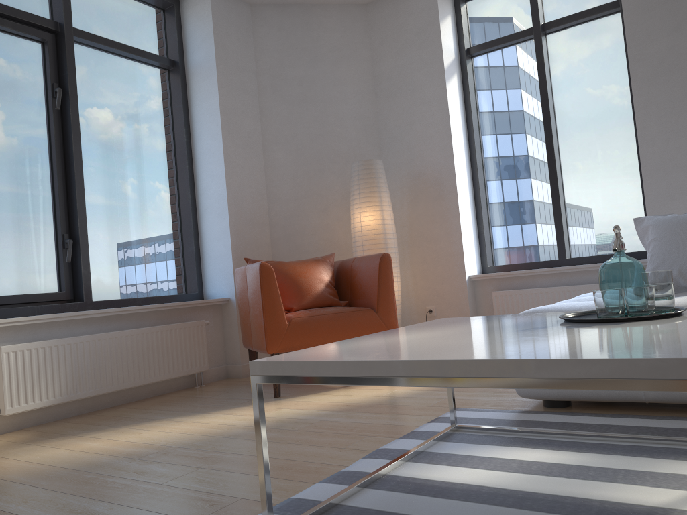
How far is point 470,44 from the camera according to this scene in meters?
5.07

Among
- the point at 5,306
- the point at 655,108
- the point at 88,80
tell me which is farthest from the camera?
the point at 88,80

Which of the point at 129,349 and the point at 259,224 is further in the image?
the point at 259,224

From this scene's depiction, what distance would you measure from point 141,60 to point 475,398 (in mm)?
3466

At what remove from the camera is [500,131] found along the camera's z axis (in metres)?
4.93

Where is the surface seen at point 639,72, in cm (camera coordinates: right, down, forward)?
(195, -122, 392)

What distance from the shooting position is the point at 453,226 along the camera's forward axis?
468cm

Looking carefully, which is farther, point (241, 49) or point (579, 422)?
point (241, 49)

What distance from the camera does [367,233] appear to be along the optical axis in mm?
4453

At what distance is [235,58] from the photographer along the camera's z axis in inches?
185

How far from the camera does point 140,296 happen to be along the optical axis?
430cm

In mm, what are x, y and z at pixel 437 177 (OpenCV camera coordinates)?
(753, -640, 4750)

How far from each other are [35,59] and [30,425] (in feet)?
7.50

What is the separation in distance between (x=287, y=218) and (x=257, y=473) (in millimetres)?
3039

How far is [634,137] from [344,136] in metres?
2.22

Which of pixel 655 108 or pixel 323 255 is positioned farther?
pixel 323 255

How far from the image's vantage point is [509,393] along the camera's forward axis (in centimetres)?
294

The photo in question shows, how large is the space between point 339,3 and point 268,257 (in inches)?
88.7

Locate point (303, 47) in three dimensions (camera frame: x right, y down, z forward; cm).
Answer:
(-33, -176, 498)

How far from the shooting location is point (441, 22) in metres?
4.75

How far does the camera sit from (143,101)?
4.50 m

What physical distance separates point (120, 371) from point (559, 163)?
353cm

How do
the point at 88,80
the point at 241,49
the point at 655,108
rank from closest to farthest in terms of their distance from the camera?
the point at 655,108
the point at 88,80
the point at 241,49
